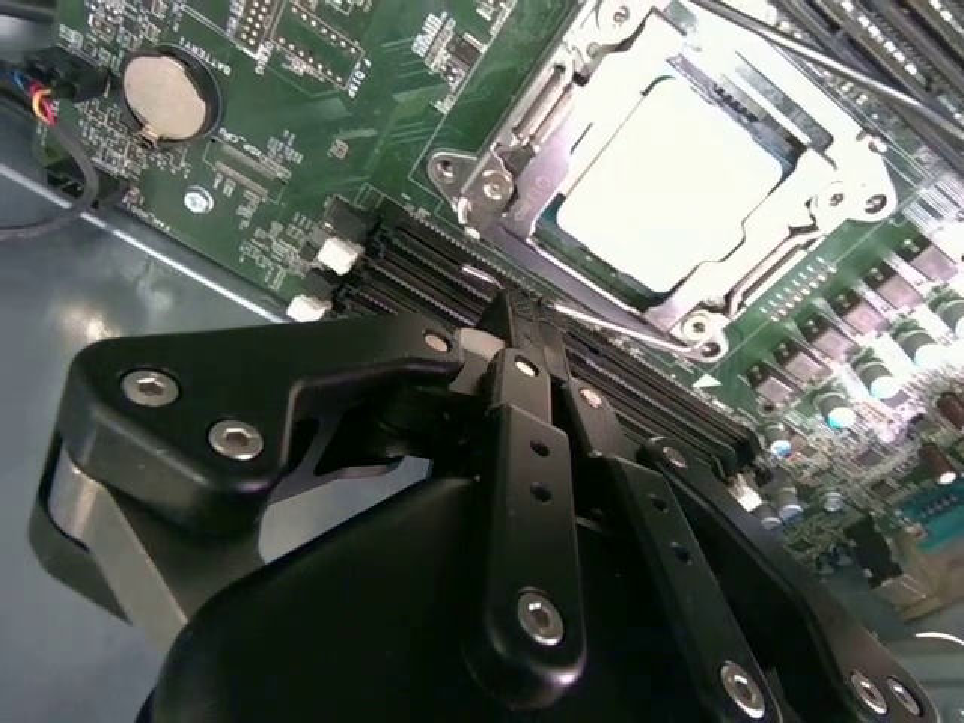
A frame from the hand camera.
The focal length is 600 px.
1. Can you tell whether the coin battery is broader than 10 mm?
yes
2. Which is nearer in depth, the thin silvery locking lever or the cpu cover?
Out of the thin silvery locking lever and the cpu cover, closest to the camera is the cpu cover.
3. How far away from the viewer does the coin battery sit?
The distance between the camera and the coin battery comes out to 142 mm.
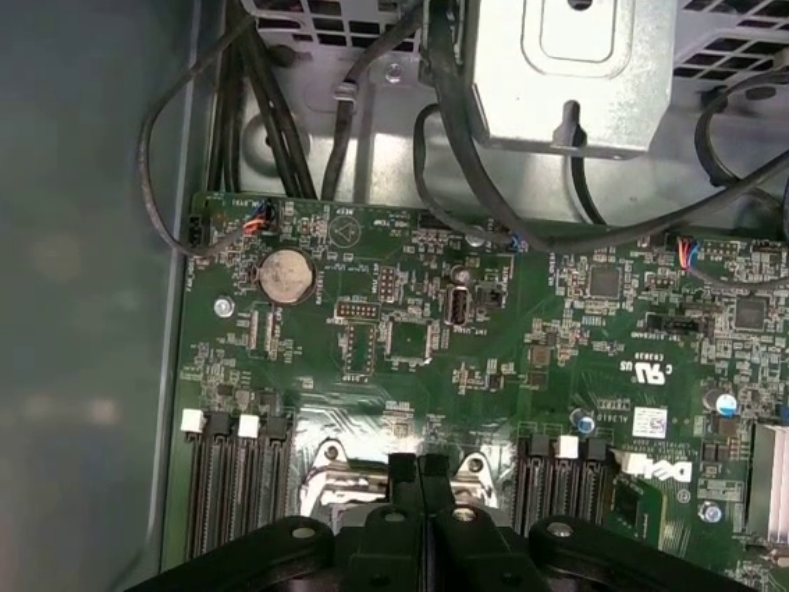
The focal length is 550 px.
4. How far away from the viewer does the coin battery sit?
The distance between the camera and the coin battery comes out to 207 mm.
